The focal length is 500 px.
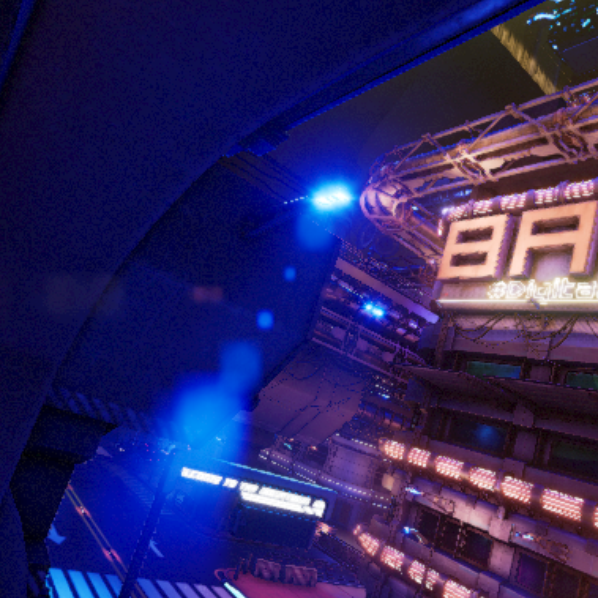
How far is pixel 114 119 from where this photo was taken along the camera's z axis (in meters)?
6.28

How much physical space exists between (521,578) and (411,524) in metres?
5.50

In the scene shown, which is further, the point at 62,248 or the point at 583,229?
the point at 583,229

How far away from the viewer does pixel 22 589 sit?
404 inches

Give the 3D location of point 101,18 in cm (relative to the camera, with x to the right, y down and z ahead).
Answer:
(-198, -281, 494)

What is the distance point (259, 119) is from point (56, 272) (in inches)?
189

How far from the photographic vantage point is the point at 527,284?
23.5 meters

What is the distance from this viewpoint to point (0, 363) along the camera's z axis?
8665 millimetres

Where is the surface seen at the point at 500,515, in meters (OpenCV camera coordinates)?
(8.25, 8.86, 21.21)

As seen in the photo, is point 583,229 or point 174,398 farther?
point 583,229

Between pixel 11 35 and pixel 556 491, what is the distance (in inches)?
858

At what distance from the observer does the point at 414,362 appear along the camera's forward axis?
39329 mm

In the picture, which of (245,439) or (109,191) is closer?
(109,191)

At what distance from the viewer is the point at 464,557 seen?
22.5 m

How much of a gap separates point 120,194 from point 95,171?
0.52 metres

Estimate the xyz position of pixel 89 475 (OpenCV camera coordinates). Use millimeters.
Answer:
(-16449, 13759, 38929)

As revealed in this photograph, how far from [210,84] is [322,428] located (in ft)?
122

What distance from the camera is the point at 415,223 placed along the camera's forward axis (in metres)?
36.3

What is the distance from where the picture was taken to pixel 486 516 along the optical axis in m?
21.9

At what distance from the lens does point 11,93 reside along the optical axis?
6.06 metres

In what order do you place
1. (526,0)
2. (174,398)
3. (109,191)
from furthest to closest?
(174,398) → (109,191) → (526,0)

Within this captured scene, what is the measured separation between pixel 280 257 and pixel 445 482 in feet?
56.5

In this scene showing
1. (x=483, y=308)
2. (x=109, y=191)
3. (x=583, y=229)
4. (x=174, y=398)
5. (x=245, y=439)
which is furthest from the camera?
(x=245, y=439)
